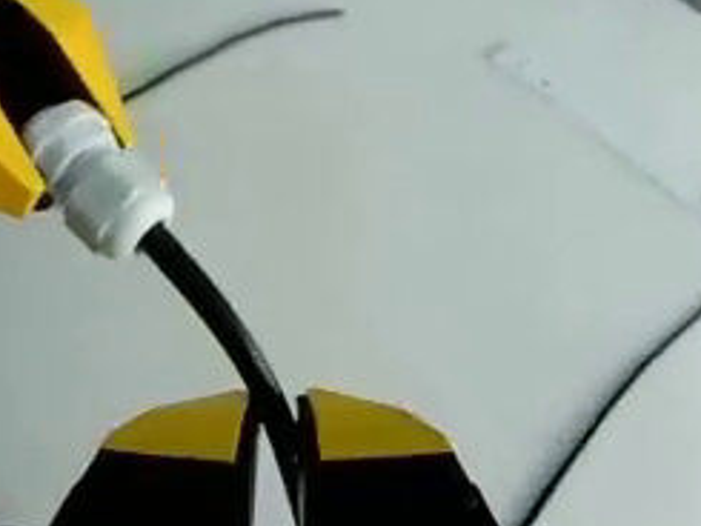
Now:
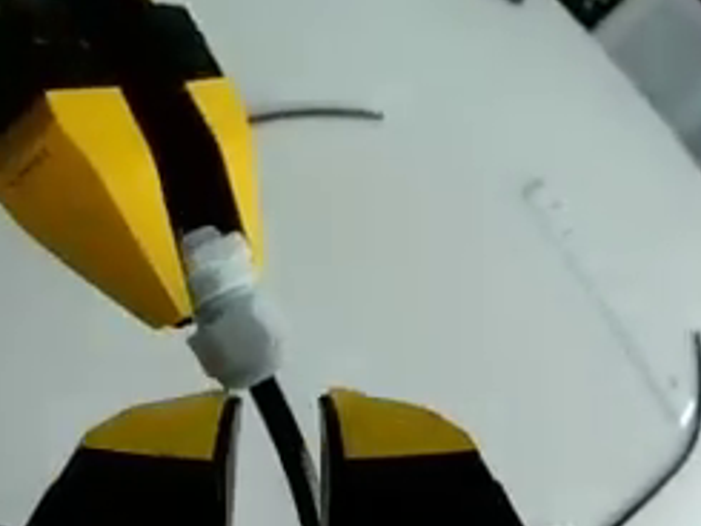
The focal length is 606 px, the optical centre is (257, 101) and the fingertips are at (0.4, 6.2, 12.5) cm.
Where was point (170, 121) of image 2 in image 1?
out of view
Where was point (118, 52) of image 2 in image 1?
out of view
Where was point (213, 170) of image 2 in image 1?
[48, 55]
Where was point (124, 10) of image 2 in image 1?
out of view
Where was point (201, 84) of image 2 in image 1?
out of view
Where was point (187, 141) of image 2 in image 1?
[14, 36]
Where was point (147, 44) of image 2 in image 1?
out of view
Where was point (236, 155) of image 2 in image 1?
[73, 37]
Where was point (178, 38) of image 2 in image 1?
out of view
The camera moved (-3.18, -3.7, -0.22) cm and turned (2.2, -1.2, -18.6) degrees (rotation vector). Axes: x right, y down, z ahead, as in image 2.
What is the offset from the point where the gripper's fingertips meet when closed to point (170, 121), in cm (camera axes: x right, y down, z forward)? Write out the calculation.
Same point in image 1: out of view, so can't triangulate
Depth by eye ≈ 13.3 cm
Right of the camera = (x − centre x) × depth / focal length = (170 − 257) × 13.3 / 606 = -1.9 cm
Down from the camera = (y − centre y) × depth / focal length = (121 − 101) × 13.3 / 606 = 0.4 cm
From the fingertips = (right, down, depth) − fingertips = (-1.9, 0.4, 13.3) − (0.4, 6.2, 12.5) = (-2.3, -5.8, 0.8) cm
Would the fingertips close on that exact spot? no
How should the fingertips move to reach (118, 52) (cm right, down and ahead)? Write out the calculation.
Same point in image 1: out of view, so can't triangulate
Depth by eye ≈ 13.7 cm
Right of the camera = (x − centre x) × depth / focal length = (118 − 257) × 13.7 / 606 = -3.1 cm
Down from the camera = (y − centre y) × depth / focal length = (52 − 101) × 13.7 / 606 = -1.1 cm
From the fingertips = (right, down, depth) − fingertips = (-3.1, -1.1, 13.7) − (0.4, 6.2, 12.5) = (-3.5, -7.3, 1.2) cm
Would the fingertips close on that exact spot? no
